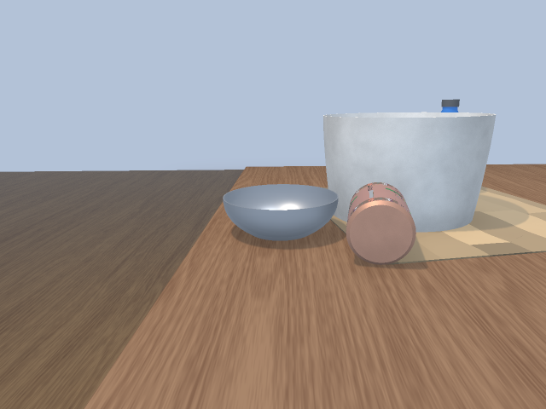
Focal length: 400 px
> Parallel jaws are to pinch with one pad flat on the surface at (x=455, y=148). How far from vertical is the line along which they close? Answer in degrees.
about 86°
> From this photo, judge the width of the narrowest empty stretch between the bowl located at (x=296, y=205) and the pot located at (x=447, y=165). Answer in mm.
about 17 mm
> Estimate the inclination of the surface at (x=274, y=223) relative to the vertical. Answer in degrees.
about 21°
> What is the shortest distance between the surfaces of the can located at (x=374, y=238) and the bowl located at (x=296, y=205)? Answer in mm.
about 16 mm
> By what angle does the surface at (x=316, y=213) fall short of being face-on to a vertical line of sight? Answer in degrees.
about 82°
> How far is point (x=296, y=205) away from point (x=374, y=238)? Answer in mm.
about 213 mm
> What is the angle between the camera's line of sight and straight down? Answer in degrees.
about 76°
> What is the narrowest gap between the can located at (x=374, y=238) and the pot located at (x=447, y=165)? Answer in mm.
about 14 mm
